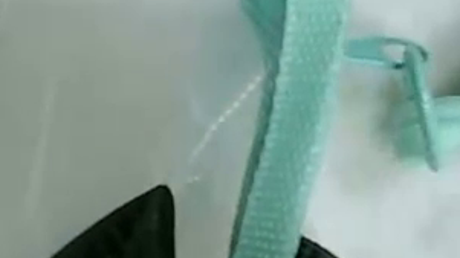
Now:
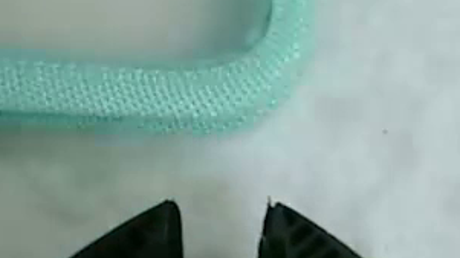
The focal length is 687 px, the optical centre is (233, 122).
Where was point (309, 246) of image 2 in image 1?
on the gripper
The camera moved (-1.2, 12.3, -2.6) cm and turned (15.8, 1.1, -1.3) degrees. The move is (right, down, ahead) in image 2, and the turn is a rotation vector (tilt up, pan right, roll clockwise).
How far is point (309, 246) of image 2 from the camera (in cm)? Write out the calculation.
Match in image 1: it moves with the camera, so can't triangulate
Depth ≈ 12.6 cm
